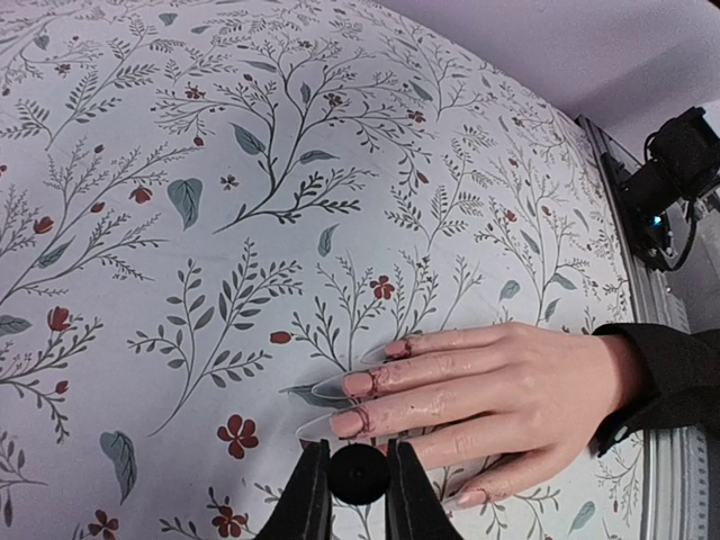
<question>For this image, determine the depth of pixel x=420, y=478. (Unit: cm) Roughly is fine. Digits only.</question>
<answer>7</answer>
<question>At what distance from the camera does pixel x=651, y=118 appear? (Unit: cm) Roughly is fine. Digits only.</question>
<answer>51</answer>
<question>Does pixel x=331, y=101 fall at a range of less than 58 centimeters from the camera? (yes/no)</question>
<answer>yes</answer>
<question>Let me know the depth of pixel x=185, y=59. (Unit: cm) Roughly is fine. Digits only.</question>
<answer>25</answer>
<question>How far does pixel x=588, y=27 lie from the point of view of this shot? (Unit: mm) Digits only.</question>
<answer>429</answer>
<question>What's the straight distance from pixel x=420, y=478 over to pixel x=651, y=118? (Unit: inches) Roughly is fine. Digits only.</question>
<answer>29</answer>
